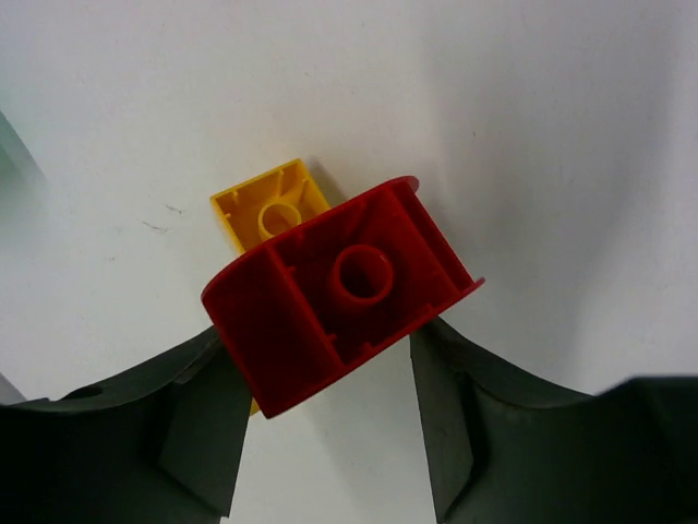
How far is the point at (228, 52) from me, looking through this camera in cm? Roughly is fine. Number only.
13

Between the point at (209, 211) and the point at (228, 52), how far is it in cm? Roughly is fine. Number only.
6

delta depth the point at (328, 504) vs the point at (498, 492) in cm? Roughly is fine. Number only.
22

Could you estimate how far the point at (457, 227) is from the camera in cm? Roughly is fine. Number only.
15

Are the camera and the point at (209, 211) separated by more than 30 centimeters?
No

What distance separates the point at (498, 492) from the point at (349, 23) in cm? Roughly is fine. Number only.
12

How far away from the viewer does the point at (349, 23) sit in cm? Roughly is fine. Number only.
12

